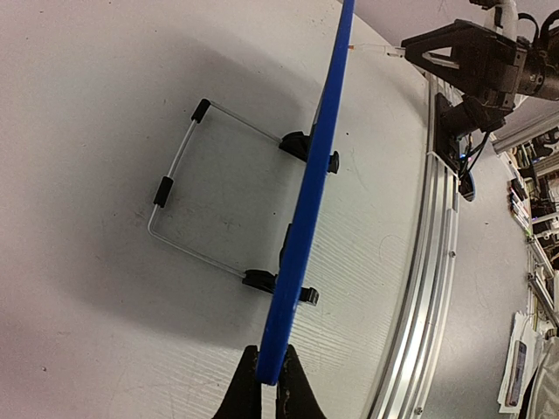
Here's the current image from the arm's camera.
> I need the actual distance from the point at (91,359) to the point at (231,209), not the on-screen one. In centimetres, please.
approximately 18.7 centimeters
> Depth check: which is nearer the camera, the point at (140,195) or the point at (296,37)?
the point at (140,195)
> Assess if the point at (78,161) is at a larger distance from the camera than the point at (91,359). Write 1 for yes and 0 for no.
1
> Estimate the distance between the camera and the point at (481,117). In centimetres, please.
approximately 43.0 centimeters
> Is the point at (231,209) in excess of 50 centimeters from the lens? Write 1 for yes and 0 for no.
0
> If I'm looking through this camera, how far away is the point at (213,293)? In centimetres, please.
approximately 25.1 centimeters
